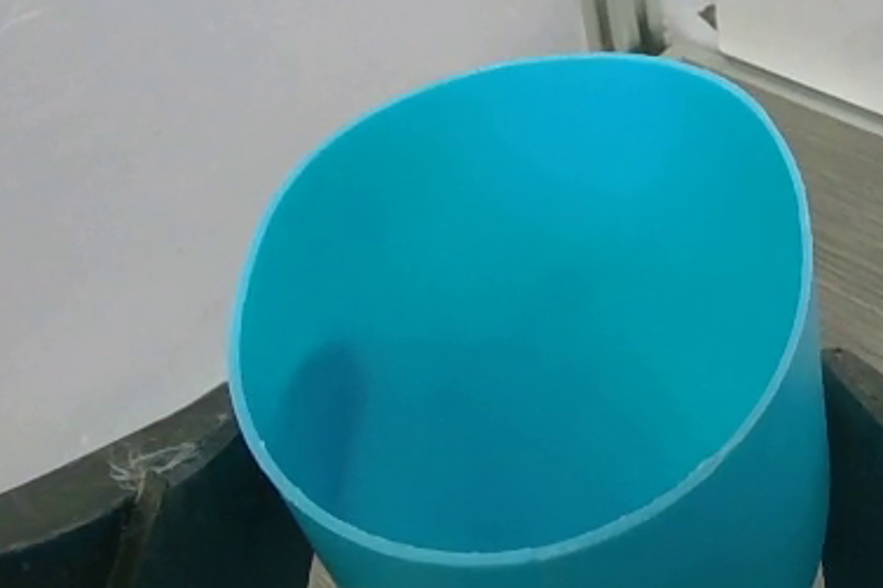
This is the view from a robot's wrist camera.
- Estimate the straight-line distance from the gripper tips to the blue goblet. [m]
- Roughly 0.014 m
